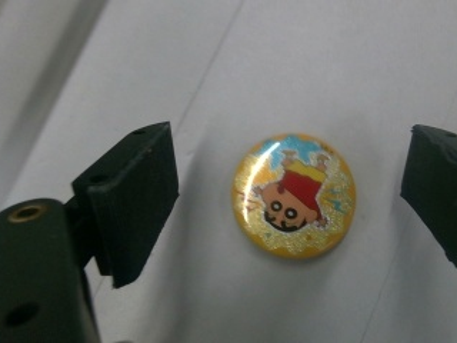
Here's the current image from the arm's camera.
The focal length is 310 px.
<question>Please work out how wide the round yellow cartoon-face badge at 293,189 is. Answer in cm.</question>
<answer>4cm</answer>
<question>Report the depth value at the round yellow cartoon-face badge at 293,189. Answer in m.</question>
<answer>0.11m</answer>
